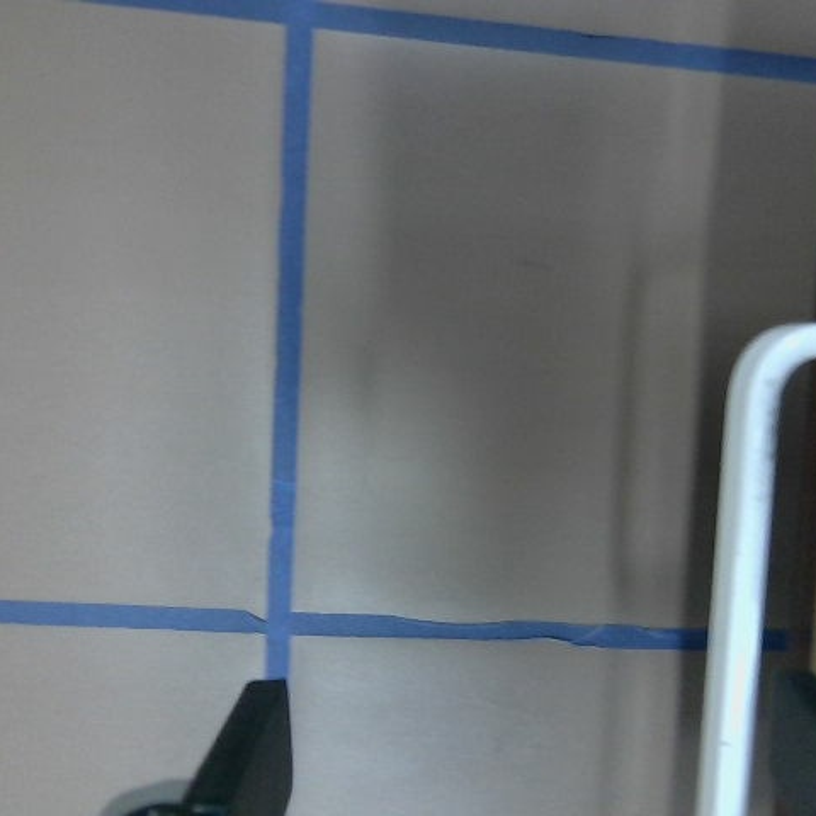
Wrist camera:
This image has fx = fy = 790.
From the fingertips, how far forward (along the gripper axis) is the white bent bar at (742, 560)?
0.028 metres or so.
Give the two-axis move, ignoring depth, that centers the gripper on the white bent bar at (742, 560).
The move is 0.053 metres right and 0.019 metres up.
